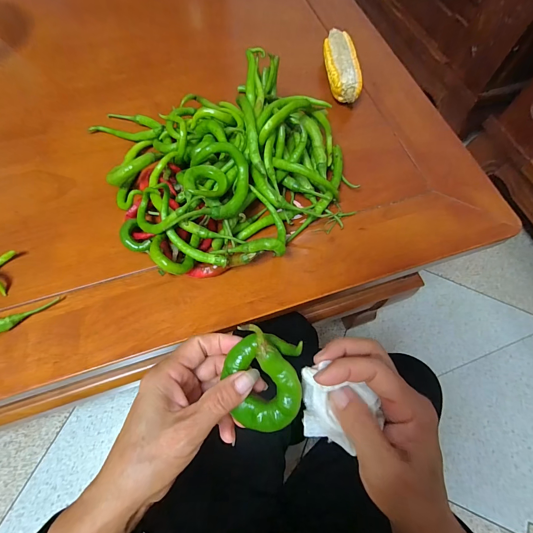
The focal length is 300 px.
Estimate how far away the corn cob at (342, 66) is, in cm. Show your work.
Opposite edges: (332, 28), (351, 104)
Real size ~ 11.4 cm
Size in pixels = sqrt((351 - 332)**2 + (104 - 28)**2) = 78 px
Depth = focal length * real size / size in pixels = 300 * 11.4 / 78 = 43.8 cm
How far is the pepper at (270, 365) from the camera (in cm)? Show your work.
Opposite edges: (256, 325), (257, 431)
Real size ~ 7.4 cm
Size in pixels = sqrt((257 - 256)**2 + (431 - 325)**2) = 106 px
Depth = focal length * real size / size in pixels = 300 * 7.4 / 106 = 20.9 cm
